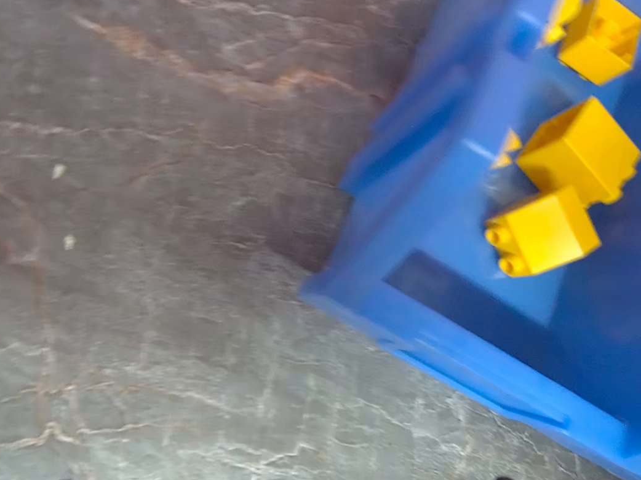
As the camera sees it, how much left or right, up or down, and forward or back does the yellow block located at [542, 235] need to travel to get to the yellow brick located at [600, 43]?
1.9 inches right / 4.0 inches up / 1.0 inches forward

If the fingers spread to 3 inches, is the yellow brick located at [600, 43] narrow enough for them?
yes

